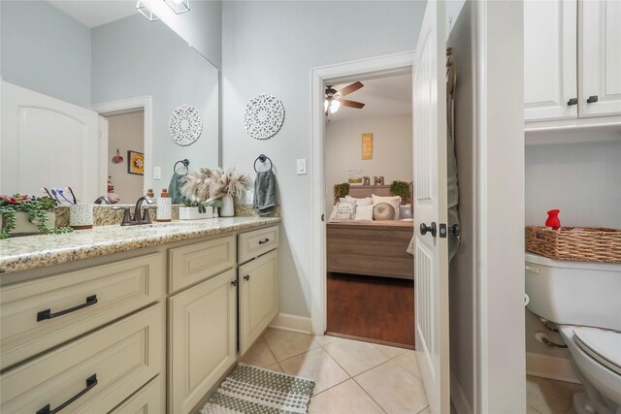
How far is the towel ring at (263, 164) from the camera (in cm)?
186.8
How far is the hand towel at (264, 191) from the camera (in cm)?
180.8
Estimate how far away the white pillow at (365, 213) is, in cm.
378.3
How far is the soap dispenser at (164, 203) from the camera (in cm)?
144.5
